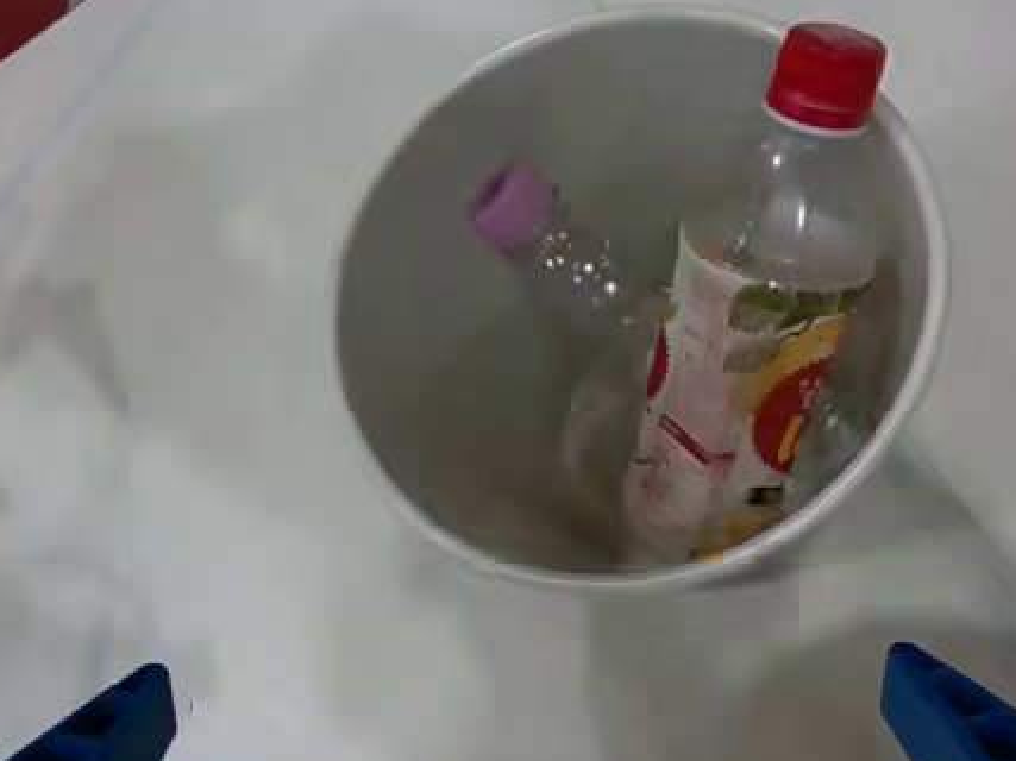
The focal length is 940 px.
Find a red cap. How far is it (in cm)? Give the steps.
Pixel: (819, 74)
Opposite edges: (778, 62), (877, 90)
Size in pixels = sqrt((877 - 778)^2 + (90 - 62)^2) = 103 px
Real size ≈ 3.0 cm
Depth = focal length * real size / size in pixels = 940 * 3.0 / 103 = 27.4 cm
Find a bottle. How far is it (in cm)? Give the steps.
Pixel: (760, 298)
Opposite edges: (673, 274), (847, 313)
Size in pixels = sqrt((847 - 673)^2 + (313 - 274)^2) = 178 px
Real size ≈ 5.9 cm
Depth = focal length * real size / size in pixels = 940 * 5.9 / 178 = 31.2 cm
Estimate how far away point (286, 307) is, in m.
0.62
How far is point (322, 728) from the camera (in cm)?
52.8
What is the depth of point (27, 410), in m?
0.66
